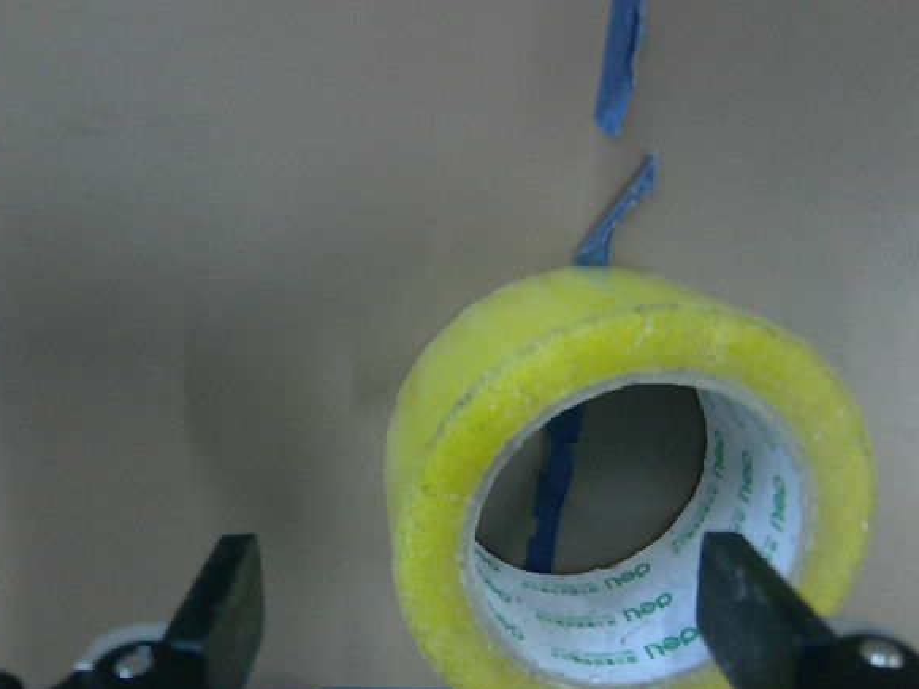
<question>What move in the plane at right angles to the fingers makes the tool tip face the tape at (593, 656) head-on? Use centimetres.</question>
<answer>3.1 right, 3.7 down</answer>
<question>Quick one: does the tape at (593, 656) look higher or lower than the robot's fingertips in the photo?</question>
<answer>lower</answer>
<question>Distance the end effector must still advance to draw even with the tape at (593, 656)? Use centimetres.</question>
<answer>2.2</answer>
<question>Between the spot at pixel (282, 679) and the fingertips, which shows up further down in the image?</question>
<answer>the spot at pixel (282, 679)</answer>
